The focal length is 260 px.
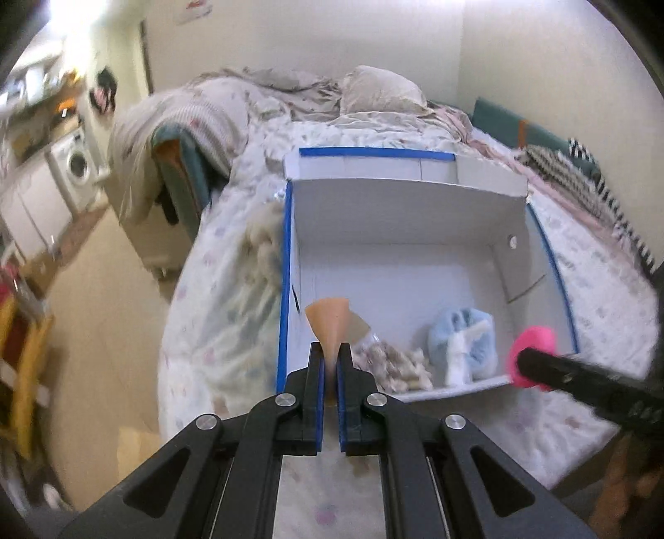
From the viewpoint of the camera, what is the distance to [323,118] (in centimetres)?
101.4

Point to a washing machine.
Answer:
(79, 166)

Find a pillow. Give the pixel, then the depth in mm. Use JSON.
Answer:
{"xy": [382, 91], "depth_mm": 935}

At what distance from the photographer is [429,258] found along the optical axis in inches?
14.54

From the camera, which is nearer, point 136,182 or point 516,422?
point 516,422

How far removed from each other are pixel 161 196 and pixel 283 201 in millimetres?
515

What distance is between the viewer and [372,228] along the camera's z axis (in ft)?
1.15

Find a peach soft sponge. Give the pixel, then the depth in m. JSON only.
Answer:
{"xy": [329, 324], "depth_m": 0.117}

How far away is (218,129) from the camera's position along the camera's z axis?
47.8 centimetres

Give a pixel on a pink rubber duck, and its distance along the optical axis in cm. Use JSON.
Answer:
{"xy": [541, 338], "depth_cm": 12.0}

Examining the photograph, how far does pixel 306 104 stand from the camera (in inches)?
44.08

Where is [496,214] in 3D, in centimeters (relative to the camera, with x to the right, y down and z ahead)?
(25.0, -10.1, 31.4)

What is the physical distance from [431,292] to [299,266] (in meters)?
0.19

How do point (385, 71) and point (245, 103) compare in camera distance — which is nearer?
point (245, 103)

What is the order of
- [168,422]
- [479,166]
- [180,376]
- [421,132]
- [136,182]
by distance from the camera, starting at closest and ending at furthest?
1. [168,422]
2. [180,376]
3. [479,166]
4. [136,182]
5. [421,132]

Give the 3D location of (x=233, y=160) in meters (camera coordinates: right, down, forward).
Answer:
(-0.234, -0.298, 0.543)

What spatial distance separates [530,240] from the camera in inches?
10.94

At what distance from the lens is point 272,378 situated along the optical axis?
0.933 feet

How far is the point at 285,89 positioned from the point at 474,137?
1070 mm

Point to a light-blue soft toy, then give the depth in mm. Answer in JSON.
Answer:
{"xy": [462, 336], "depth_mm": 261}

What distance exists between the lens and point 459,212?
0.32 m

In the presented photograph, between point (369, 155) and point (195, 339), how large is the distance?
18.20 inches
